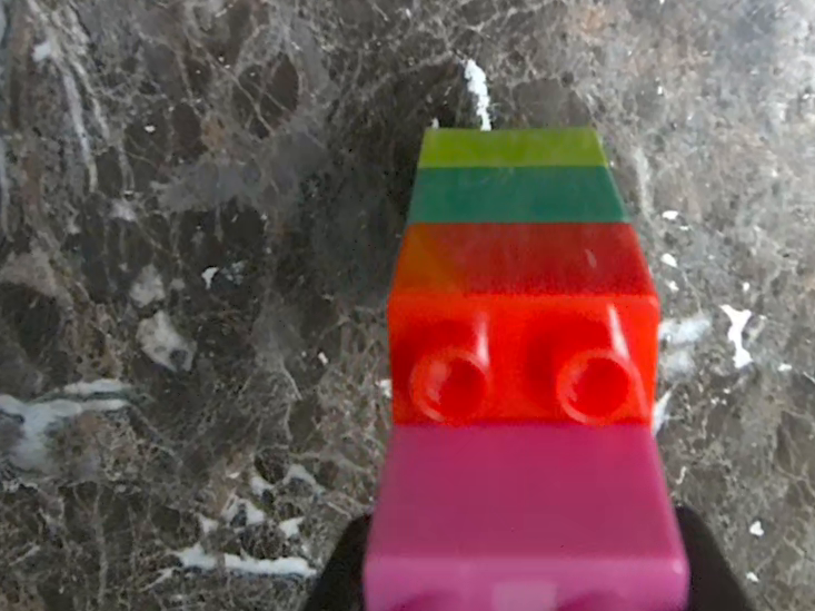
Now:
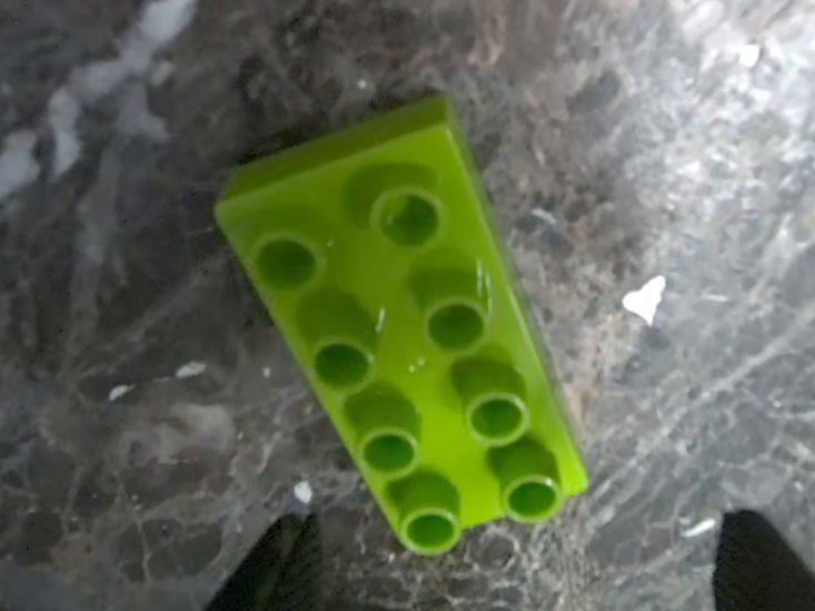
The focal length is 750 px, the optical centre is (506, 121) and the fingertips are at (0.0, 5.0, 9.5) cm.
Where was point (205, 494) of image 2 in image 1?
[259, 28]
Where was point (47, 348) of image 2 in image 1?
out of view
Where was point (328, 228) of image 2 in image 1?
out of view
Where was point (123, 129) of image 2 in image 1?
out of view
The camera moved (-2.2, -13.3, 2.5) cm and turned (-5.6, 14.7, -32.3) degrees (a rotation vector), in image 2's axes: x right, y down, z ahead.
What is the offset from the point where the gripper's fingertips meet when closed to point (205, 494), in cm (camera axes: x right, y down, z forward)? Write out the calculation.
Match in image 1: (259, 28)
Lens distortion: small
With the camera's turn undone = (259, 28) rotated by (5.6, -14.7, 32.3) degrees = (150, -253)
Shift in y = -253 − 494 = -747 px
Pixels from centre = -253 − 121 = -374 px
Depth = (focal length × move down − pixels from centre × move ahead) / shift = (750 × (-13.3) − (-374) × 2.5) / (-747) = (-9975 − (-935)) / (-747) = -9040 / (-747) = 12.1 cm
Right of the camera ≈ -4.9 cm
Down from the camera ≈ 5.7 cm
From the fingertips = (right, down, depth) − fingertips = (-4.9, 5.7, 12.1) − (0.0, 5.0, 9.5) = (-4.9, 0.7, 2.6) cm
Between the fingers? no
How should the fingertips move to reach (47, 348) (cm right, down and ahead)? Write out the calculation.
Match in image 1: out of view, so can't triangulate
Depth ≈ 11.2 cm
Right of the camera ≈ -6.9 cm
Down from the camera ≈ 3.2 cm
From the fingertips = (right, down, depth) − fingertips = (-6.9, 3.2, 11.2) − (0.0, 5.0, 9.5) = (-6.9, -1.8, 1.7) cm
Between the fingers? no
